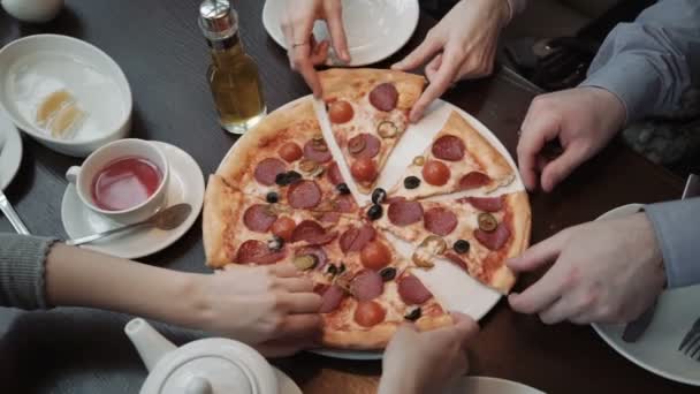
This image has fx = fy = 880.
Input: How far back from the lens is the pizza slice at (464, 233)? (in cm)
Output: 89 cm
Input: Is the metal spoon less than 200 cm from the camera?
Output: yes
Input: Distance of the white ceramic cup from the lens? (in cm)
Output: 86 cm
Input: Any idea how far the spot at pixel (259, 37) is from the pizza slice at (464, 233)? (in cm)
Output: 33 cm
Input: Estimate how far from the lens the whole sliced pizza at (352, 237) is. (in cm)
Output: 90 cm
